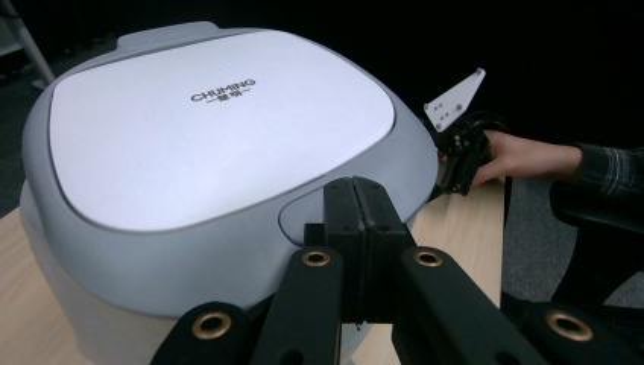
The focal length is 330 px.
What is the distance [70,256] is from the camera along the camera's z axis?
0.381ft

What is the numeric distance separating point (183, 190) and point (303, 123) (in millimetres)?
65

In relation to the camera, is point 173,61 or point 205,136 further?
point 173,61

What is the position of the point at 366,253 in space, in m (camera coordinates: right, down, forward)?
(0.011, 0.018, 0.083)

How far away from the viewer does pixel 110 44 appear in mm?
2095

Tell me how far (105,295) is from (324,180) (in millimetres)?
82

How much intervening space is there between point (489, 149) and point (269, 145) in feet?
1.299

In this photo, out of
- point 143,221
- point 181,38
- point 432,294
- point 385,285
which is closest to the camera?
point 432,294

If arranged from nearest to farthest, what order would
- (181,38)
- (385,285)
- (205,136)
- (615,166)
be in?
(385,285) → (205,136) → (181,38) → (615,166)

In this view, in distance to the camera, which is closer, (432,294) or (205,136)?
(432,294)

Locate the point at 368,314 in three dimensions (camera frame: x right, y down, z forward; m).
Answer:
(0.012, 0.034, 0.086)

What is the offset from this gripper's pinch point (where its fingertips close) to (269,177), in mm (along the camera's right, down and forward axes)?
(-31, -10, 20)

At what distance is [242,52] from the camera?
0.212m

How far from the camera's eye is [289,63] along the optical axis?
0.673 ft

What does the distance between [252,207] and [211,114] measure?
0.070 metres

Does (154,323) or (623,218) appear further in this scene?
(623,218)

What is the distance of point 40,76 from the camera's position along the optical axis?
5.465ft

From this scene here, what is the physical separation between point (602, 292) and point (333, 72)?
58.8 cm

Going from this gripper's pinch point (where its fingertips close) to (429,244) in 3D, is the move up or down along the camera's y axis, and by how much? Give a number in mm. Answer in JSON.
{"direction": "down", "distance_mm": 71}

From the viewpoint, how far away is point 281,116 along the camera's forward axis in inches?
6.59

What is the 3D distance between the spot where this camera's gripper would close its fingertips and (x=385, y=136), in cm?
6.2

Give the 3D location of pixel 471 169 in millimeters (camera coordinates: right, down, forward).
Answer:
(195, -17, 430)

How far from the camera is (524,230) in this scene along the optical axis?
1.238 metres

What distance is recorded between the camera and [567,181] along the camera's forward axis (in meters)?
0.439

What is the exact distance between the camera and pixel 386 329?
34.8 cm

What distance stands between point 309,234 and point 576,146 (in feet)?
1.597

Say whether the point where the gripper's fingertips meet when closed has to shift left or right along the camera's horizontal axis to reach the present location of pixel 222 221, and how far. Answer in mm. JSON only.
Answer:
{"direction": "left", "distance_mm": 46}
